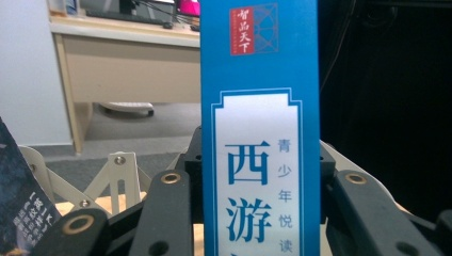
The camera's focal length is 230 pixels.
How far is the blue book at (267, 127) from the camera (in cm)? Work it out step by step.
True size ~ 3.4 cm
Edges: (203, 128), (318, 127)
Apparent size = sqrt((318 - 203)**2 + (128 - 127)**2) = 115 px
Depth = focal length * true size / apparent size = 230 * 3.4 / 115 = 6.8 cm
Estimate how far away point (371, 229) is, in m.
0.05
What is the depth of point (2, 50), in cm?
103.5
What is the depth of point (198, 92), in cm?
149.7
